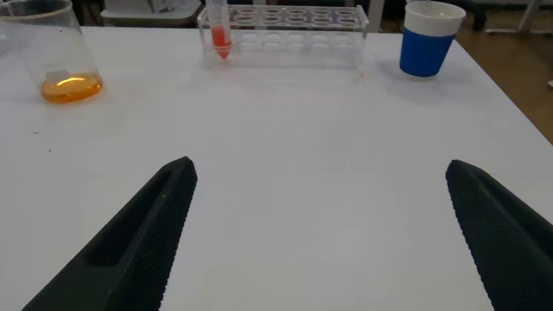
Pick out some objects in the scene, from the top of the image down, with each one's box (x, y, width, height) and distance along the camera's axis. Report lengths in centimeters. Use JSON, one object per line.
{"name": "test tube with red liquid", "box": [206, 0, 25, 59], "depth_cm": 46.4}
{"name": "blue and white cup", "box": [400, 1, 66, 77], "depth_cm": 43.4}
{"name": "clear plastic tube rack", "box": [198, 5, 170, 66], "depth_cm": 49.2}

